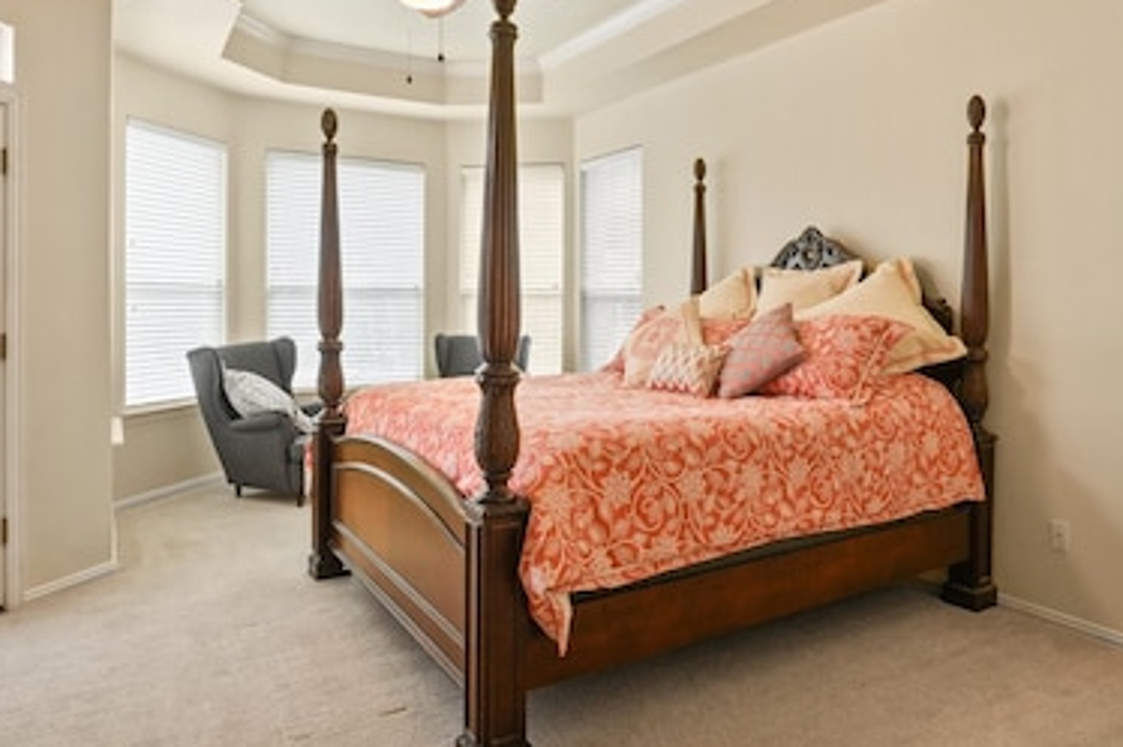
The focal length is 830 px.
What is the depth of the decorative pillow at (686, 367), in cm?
370.1
